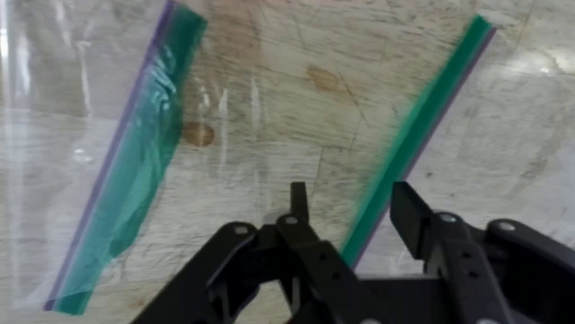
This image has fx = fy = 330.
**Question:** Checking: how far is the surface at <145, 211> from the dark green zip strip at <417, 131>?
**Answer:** 0.155 m

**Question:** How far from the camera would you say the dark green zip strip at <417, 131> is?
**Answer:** 0.188 m

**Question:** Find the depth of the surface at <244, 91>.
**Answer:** 0.158 m

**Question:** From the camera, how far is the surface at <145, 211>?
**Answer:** 0.169 m

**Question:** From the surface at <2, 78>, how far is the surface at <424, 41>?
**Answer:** 0.191 m

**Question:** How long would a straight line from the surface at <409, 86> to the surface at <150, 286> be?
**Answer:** 0.180 m

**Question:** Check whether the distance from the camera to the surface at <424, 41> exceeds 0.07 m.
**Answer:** Yes

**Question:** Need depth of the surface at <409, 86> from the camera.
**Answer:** 0.176 m

